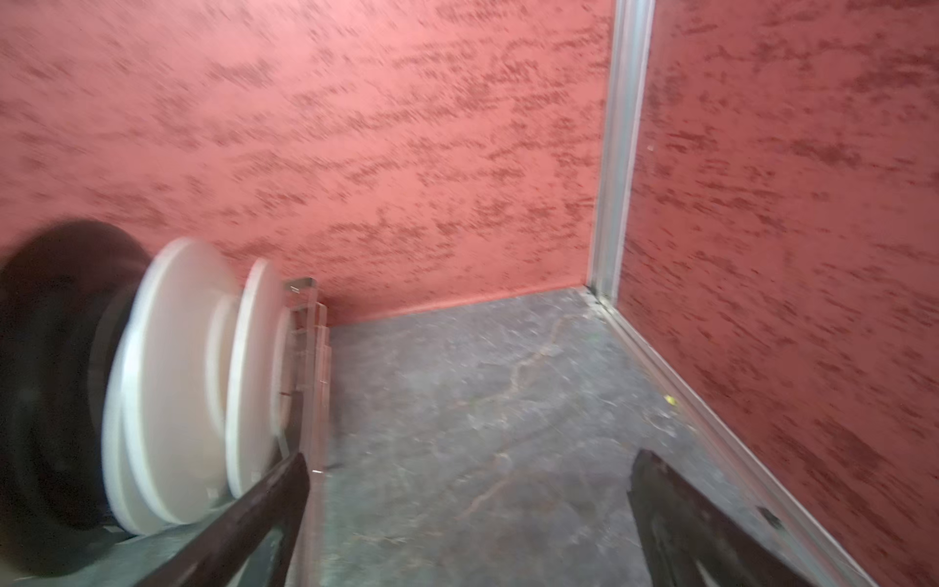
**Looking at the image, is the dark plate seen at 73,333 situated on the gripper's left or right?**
left

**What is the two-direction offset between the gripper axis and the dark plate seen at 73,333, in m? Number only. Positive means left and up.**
(+0.244, -0.031)

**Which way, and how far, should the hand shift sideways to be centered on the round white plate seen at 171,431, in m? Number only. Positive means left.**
+0.172

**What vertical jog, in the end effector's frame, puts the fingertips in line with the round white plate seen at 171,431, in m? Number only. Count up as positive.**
-0.073

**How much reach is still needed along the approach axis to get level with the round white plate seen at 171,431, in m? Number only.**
0.079

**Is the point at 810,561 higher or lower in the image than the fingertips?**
lower

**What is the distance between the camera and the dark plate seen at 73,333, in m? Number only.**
0.208

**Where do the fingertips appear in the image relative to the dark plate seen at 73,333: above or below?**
below

